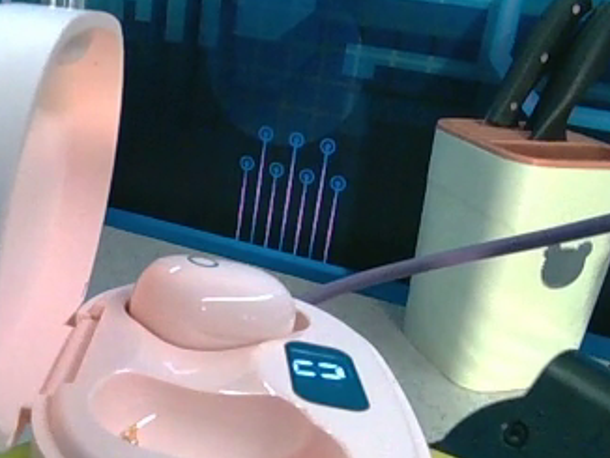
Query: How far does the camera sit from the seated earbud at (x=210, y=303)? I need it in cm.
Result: It's about 8.3 cm away.
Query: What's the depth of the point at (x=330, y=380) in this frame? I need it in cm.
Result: Roughly 8.1 cm from the viewpoint.
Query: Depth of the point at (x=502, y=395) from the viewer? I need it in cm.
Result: I'd say 62.5 cm.
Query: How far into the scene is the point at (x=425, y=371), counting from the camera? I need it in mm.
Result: It's 644 mm away.
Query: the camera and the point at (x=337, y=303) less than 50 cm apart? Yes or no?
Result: No.
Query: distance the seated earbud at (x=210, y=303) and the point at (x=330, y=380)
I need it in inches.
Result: The distance is about 0.6 in.
